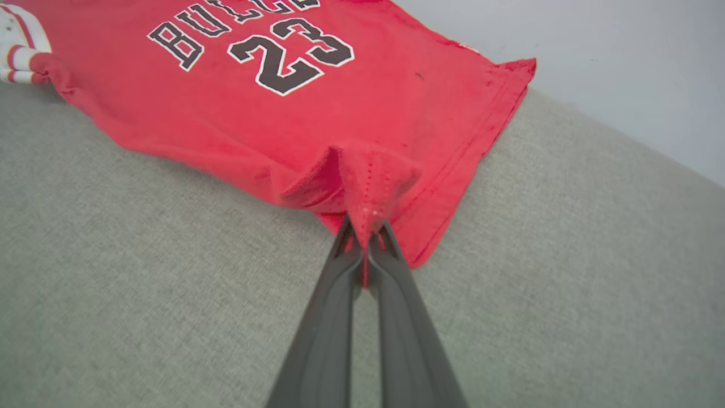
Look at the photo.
**Question:** Depth to point x=81, y=124, please. In cm, please. Round it. Write numbers in words.
**Answer:** Eighteen centimetres

**Question:** I'm wondering how far point x=293, y=310 is from point x=81, y=124. In cm, please. Round it. Write numbers in words.
**Answer:** Twenty centimetres

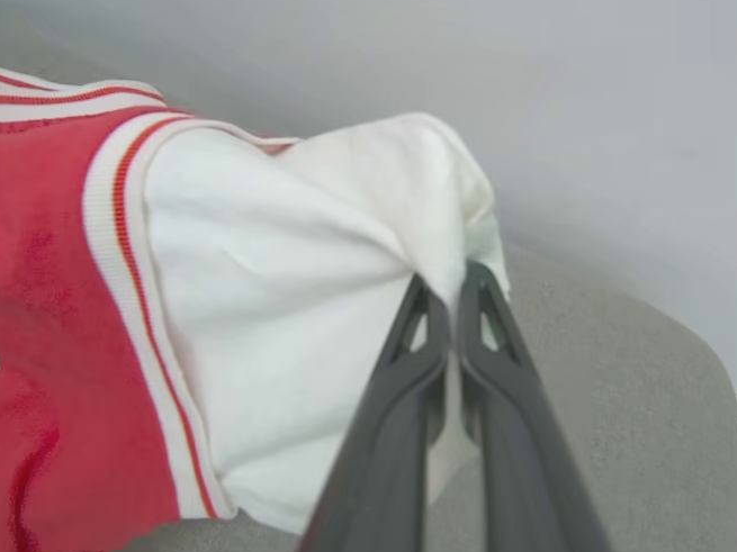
**Question:** Depth to point x=702, y=510, please. In cm, please. Round it. Write numbers in words.
**Answer:** Thirty-six centimetres

**Question:** I'm wondering how far point x=576, y=374 is from point x=510, y=43. In cm, please. Round it. Write numbers in words.
**Answer:** Twenty-eight centimetres

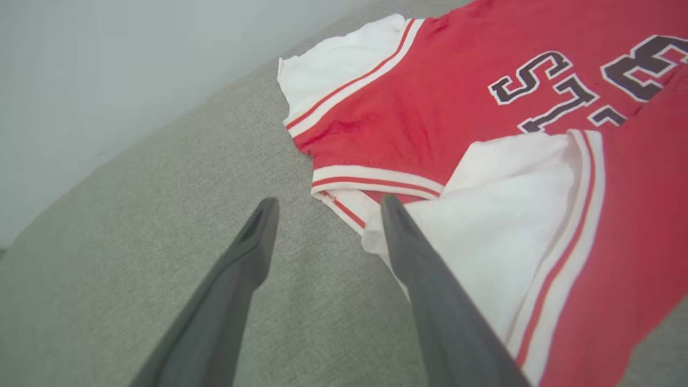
**Question:** Depth to point x=117, y=48, please. In cm, please. Round it. Write numbers in words.
**Answer:** Thirty-four centimetres

**Question:** I'm wondering how far point x=117, y=48 is from the folded white sleeve at pixel x=510, y=215. In cm, please. Round it. Write numbers in words.
**Answer:** Forty-nine centimetres

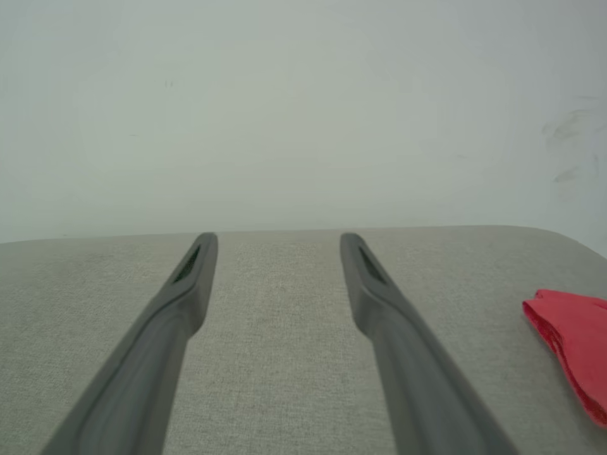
**Question:** Depth to point x=463, y=204, please. In cm, please. Round it. Write numbers in words.
**Answer:** Sixty-four centimetres

**Question:** I'm wondering how far point x=451, y=88 is from point x=332, y=114. In cm, please. Round it. Write numbers in words.
**Answer:** Twenty-one centimetres

